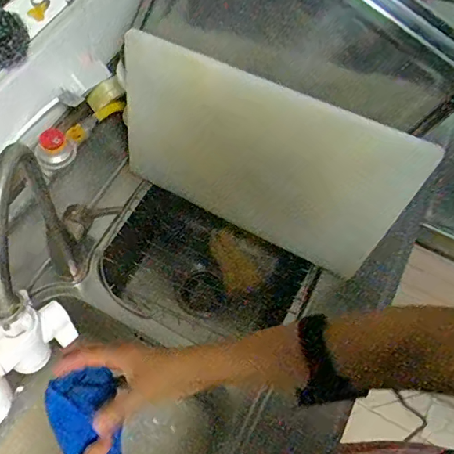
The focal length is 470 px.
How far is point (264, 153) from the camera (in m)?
0.642
